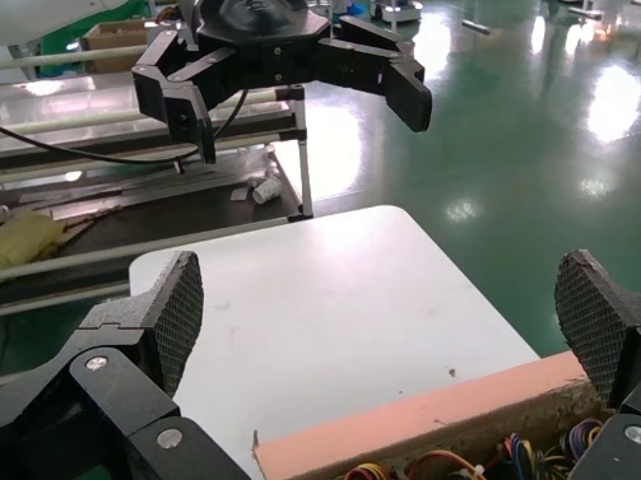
In this image, which is closer: the surface at (484, 260) or the white table at (331, 296)?
=> white table at (331, 296)
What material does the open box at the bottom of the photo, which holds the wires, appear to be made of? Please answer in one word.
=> Cardboard
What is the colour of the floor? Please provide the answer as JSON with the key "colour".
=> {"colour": "green"}
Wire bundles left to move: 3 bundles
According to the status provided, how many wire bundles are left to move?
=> 3 bundles
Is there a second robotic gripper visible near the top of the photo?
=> Yes, there is.
